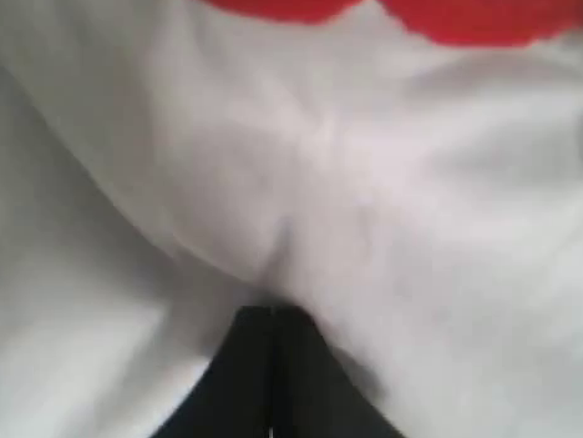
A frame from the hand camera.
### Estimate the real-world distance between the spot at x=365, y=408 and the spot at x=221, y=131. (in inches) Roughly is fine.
Just about 2 inches.

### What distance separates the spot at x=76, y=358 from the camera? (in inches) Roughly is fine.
It's 5 inches away.

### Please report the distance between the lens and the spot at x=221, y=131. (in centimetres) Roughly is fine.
Close to 11 centimetres.

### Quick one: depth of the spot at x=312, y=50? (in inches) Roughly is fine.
About 4 inches.

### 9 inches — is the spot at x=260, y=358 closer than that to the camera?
yes

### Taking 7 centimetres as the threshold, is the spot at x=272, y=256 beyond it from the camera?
yes

